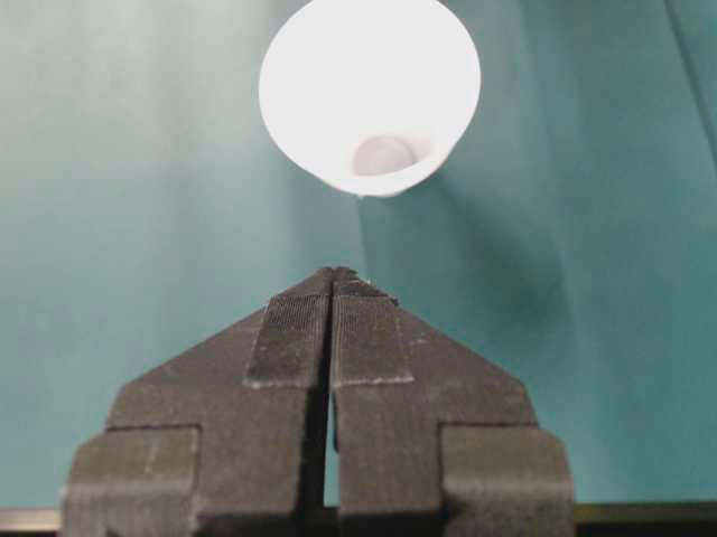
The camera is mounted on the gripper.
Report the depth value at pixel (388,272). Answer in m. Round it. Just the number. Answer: 0.32
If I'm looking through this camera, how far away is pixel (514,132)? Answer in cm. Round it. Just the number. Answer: 32
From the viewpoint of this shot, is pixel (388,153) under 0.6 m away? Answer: Yes
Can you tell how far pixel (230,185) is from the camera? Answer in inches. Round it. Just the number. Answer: 13
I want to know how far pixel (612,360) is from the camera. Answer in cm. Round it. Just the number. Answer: 29
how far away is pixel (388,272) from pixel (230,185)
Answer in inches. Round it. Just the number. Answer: 3
